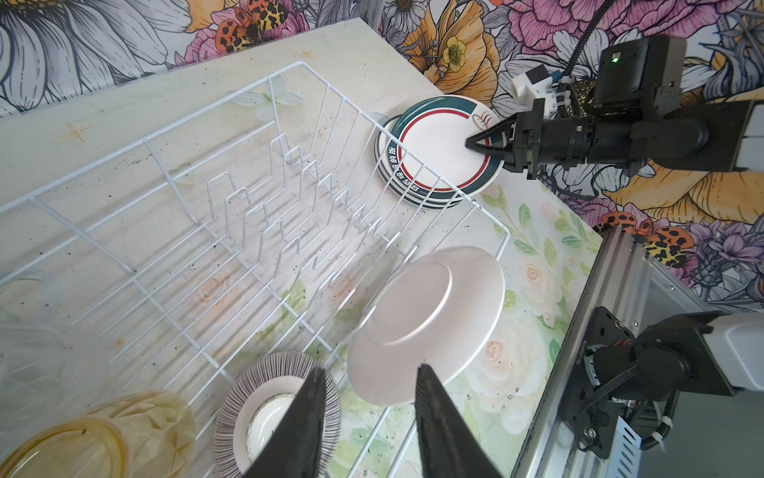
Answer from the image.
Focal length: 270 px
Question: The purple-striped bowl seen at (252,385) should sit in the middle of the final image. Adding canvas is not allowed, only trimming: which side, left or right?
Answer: Right.

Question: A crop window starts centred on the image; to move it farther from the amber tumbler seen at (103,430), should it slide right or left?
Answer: Right.

